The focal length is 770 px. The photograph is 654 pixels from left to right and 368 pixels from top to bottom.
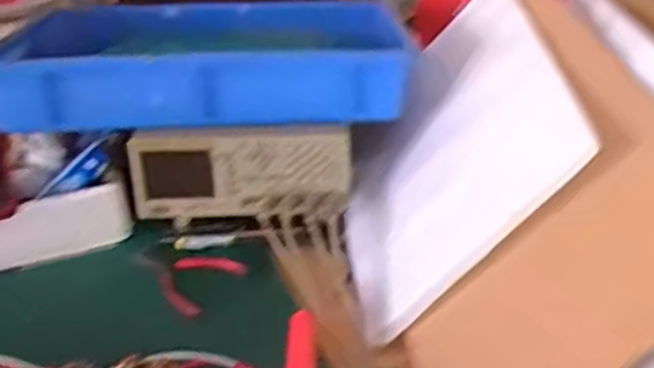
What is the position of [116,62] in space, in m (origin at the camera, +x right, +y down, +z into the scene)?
(-0.187, -0.109, 0.709)

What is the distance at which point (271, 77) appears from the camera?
76.9 centimetres

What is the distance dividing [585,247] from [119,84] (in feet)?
1.450

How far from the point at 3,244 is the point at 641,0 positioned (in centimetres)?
63.3

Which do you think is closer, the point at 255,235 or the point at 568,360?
the point at 568,360

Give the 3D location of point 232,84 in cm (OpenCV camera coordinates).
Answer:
(-9.0, -9.6, 75.6)

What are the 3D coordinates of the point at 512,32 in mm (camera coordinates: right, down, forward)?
(188, -154, 768)

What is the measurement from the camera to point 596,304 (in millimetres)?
669

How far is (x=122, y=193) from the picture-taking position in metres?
0.783

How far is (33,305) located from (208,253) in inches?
6.98

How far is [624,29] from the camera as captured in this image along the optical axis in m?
0.678

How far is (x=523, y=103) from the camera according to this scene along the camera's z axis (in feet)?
2.235

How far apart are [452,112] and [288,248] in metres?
0.215

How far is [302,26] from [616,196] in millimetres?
492

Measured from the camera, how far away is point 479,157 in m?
0.695

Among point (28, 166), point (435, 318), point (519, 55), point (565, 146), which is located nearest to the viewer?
point (565, 146)

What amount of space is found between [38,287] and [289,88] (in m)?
0.318

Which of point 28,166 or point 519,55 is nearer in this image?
point 519,55

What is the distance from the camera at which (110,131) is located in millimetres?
775

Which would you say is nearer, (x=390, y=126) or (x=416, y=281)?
(x=416, y=281)

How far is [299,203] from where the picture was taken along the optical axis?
0.764m

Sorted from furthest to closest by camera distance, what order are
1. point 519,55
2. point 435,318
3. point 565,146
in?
point 519,55 > point 435,318 > point 565,146

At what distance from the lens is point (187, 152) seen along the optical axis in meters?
0.735
